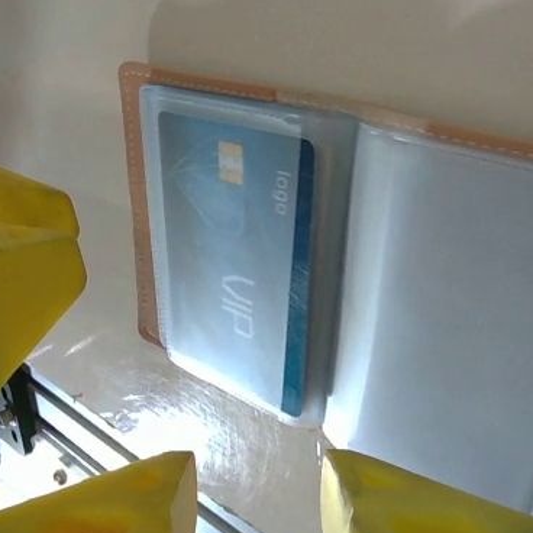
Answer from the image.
Were the card holder at column 523, row 296 exchanged with an item placed at the very middle of the picture, in which direction, left or right, would the item be carried? Answer: right
Which side of the card holder at column 523, row 296 do I nudge, left or right, so it ends up closer to the middle of the image? Answer: right
